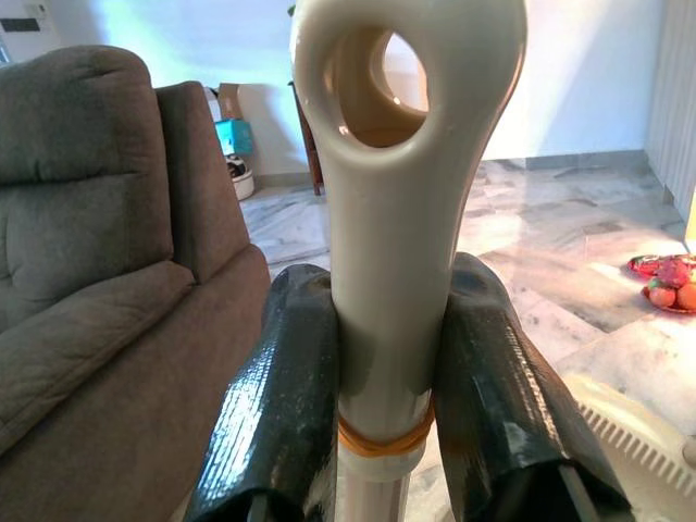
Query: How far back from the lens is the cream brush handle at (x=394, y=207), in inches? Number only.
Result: 2.5
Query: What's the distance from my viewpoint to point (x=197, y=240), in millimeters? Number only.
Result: 866
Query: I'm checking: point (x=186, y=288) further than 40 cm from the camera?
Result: Yes
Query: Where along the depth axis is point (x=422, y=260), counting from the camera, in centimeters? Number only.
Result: 6.8
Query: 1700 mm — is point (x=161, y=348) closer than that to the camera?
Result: Yes
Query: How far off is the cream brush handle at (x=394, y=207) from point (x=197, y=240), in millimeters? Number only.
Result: 861
